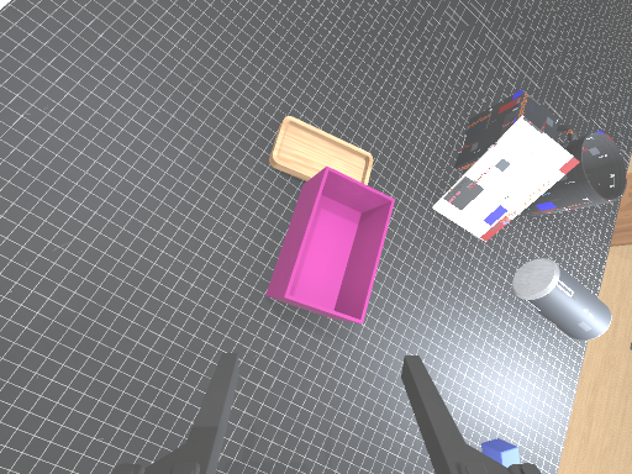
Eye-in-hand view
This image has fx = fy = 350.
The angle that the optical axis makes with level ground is 66°.
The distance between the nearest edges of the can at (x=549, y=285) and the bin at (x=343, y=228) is 250 millimeters.
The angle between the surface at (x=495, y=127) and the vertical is 0°.
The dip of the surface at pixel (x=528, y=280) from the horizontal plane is 90°.
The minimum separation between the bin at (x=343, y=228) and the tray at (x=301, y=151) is 5 millimeters.
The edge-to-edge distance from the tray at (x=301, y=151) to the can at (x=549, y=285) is 264 millimeters.
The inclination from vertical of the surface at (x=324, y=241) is 90°.
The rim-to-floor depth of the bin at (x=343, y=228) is 64 millimeters.
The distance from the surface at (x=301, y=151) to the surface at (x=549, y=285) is 359 millimeters.
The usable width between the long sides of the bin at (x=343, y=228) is 76 millimeters.
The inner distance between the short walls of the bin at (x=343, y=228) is 127 millimeters.
